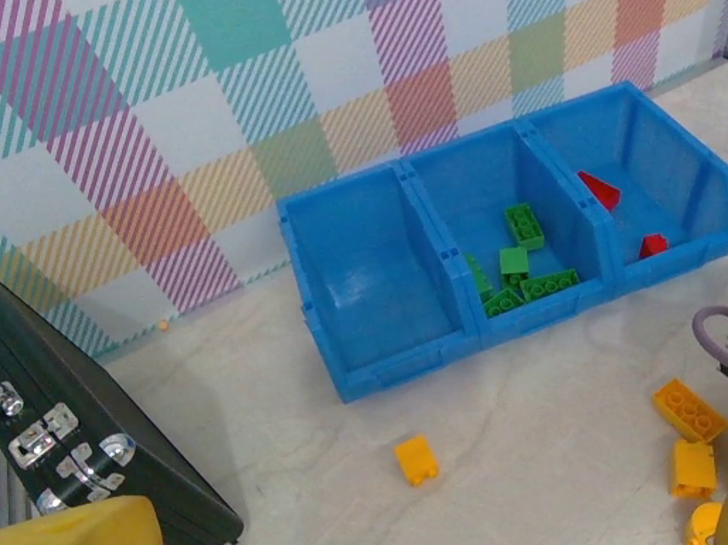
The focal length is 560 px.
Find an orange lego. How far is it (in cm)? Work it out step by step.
Location: (415, 457)
Edge pixels: (408, 441), (424, 477)
Size in pixels = sqrt((424 - 408)**2 + (477 - 441)**2) = 39 px
Actual size ~ 3.7 cm
Distance from the camera = focal length * actual size / size in pixels = 560 * 3.7 / 39 = 53.1 cm
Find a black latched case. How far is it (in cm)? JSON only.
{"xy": [78, 443], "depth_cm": 35.8}
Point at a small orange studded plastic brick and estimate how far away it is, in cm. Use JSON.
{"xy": [698, 422], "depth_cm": 51.3}
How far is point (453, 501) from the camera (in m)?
0.518
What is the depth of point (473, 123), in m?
0.764
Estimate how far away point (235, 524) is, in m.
0.499
